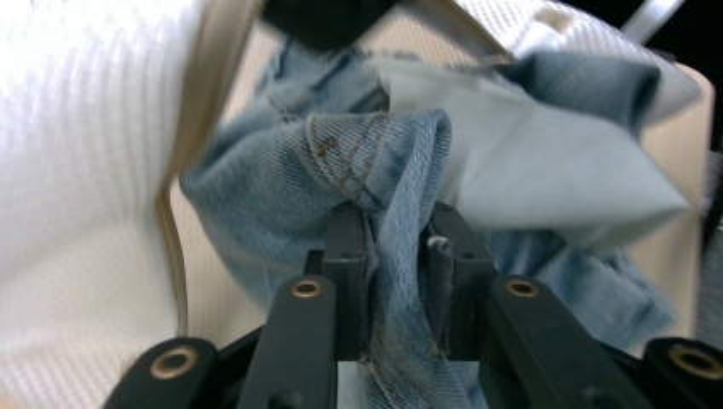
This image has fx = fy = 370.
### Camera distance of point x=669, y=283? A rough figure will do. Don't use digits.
twenty-one centimetres

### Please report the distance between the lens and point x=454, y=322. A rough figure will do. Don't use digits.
seven centimetres

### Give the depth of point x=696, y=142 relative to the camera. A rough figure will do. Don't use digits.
twenty-seven centimetres

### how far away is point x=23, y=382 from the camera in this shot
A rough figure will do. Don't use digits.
seventeen centimetres

